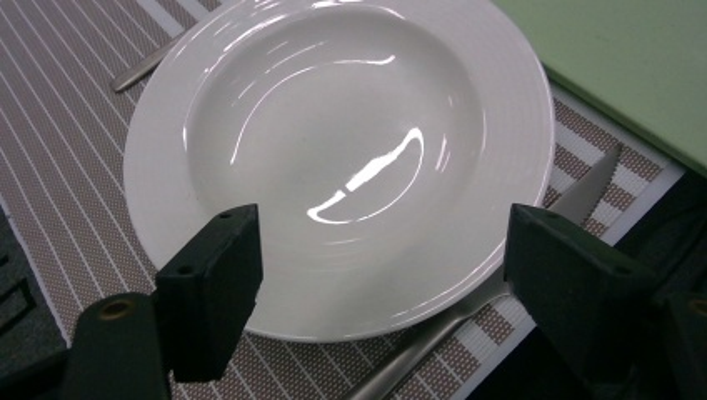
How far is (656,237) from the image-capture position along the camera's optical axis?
0.17 meters

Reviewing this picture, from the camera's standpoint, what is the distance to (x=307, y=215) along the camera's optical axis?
191 mm

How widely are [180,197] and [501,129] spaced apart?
0.535 ft

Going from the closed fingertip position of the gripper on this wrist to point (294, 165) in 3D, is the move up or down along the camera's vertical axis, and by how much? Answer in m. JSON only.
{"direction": "up", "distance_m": 0.027}

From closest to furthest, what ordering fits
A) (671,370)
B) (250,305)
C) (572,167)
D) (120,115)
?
(671,370)
(250,305)
(572,167)
(120,115)

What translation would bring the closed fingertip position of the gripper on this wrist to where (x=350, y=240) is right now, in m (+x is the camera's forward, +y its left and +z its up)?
(0.066, 0.011, -0.013)

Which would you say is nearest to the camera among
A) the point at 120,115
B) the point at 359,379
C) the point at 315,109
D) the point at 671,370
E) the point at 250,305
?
the point at 671,370

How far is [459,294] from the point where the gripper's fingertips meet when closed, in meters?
0.05

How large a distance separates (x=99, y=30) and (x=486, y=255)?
0.34 metres

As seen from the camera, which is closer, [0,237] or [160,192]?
[160,192]

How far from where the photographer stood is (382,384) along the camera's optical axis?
161 millimetres

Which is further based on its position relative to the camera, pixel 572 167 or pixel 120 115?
pixel 120 115

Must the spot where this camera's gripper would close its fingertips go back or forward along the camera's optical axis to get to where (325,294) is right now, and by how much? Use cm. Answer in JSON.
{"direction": "forward", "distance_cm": 3.9}

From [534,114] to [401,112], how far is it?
0.231 ft

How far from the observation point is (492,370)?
0.527ft

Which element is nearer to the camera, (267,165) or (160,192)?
(160,192)

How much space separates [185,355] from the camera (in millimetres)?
69

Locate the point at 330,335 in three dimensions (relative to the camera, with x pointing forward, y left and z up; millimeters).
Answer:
(142, 9, -53)

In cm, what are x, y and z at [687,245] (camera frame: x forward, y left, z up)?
(17.1, -15.9, -2.2)

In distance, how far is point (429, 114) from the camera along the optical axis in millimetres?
205

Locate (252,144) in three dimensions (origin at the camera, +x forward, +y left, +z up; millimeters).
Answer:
(211, 59, 33)

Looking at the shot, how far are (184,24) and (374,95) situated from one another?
0.17 metres

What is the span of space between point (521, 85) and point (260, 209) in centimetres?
14.7

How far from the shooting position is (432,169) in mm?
192

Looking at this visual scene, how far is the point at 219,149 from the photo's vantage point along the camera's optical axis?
8.03 inches

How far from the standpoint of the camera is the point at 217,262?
2.83 inches

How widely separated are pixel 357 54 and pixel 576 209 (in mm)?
151
